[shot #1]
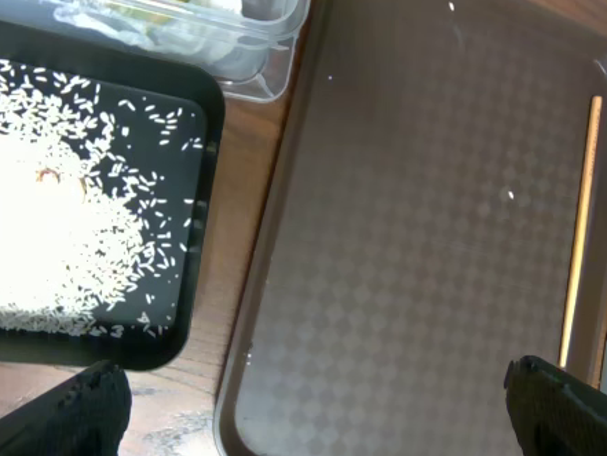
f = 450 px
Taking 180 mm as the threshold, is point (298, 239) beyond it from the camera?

yes

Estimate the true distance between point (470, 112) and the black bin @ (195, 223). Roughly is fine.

about 239 mm

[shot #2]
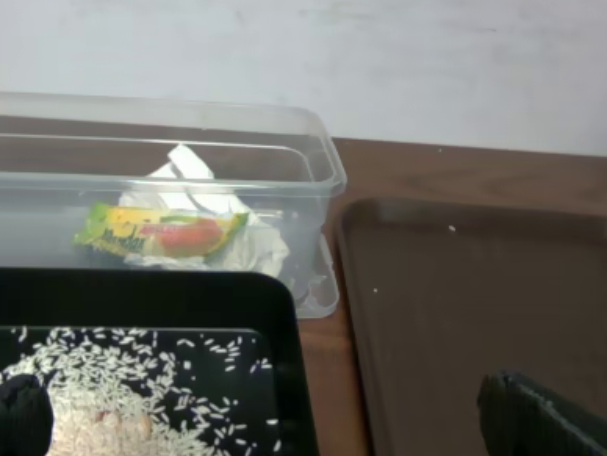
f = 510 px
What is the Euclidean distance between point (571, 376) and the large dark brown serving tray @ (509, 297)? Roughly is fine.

about 77 mm

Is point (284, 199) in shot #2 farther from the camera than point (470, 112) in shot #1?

no

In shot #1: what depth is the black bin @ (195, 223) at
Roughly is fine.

about 313 mm

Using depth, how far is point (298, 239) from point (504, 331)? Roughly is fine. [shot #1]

about 191 mm

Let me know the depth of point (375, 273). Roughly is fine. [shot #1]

about 342 mm

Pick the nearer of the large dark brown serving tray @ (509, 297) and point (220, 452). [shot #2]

point (220, 452)

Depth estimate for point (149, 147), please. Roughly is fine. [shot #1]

about 309 mm

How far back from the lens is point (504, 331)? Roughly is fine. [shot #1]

about 366 mm

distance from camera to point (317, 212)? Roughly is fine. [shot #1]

about 333 mm

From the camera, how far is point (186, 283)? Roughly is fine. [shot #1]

about 308 mm

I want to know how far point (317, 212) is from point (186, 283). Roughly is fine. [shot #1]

about 106 mm

